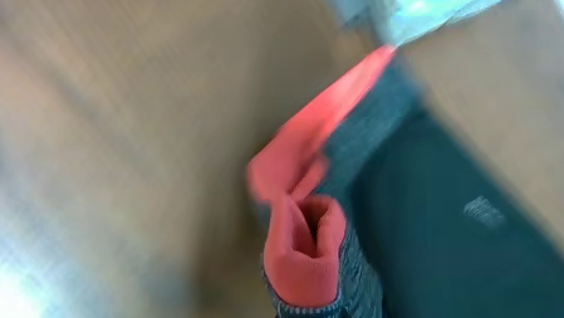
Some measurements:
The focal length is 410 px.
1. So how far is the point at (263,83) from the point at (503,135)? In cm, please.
approximately 26 cm
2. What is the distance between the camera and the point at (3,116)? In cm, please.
approximately 24 cm
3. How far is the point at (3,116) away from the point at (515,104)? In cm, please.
approximately 44 cm
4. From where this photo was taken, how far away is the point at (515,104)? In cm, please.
approximately 41 cm
